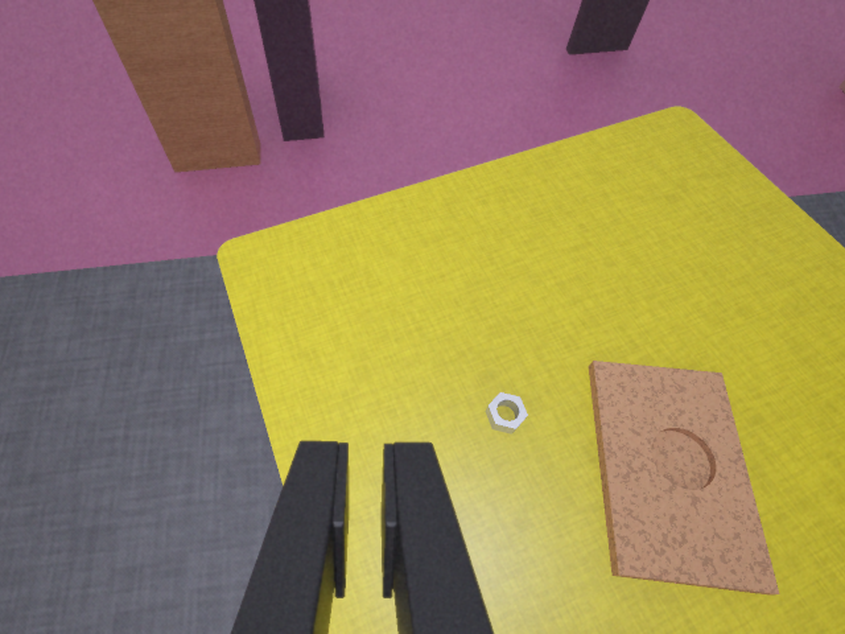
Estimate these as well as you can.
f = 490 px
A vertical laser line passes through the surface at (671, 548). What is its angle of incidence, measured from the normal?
0°.
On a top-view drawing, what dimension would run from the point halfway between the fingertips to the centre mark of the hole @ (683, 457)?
17.1cm.
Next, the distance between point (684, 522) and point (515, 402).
9.9cm.
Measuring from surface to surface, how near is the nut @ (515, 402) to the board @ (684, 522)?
4.0cm.
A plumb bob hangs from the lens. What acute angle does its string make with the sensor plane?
59°.
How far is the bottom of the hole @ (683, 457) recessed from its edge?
0.6cm.
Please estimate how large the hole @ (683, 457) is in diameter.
3.3cm.
